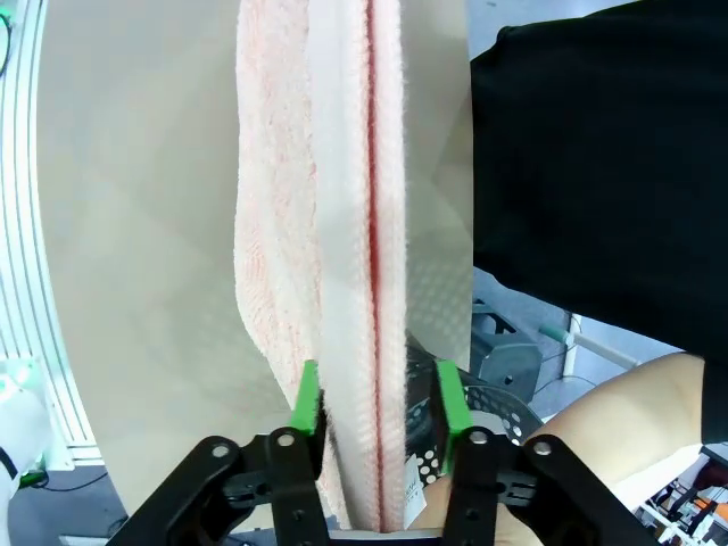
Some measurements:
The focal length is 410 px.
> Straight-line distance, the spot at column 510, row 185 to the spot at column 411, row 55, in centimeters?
~22.6 cm.
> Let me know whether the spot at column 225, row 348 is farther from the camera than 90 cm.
No.
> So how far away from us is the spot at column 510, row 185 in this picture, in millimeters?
~525 mm.
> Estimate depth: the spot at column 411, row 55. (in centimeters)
~50.7 cm.
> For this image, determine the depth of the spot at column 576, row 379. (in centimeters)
~201.0 cm.
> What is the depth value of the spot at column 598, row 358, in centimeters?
~203.2 cm.
